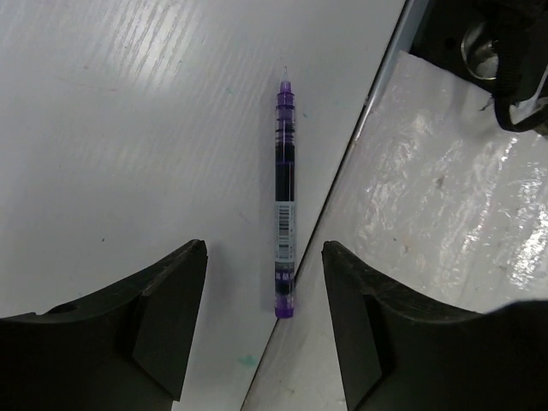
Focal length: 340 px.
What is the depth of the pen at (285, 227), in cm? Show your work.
Physical size: about 12.1 cm
Edges: (285, 71), (285, 318)
Apparent size = 318 - 71 = 247 px
Distance from the camera = focal length * physical size / apparent size = 340 * 12.1 / 247 = 16.7 cm
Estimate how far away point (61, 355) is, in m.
0.05
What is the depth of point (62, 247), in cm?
15.7
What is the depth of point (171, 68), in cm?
15.8
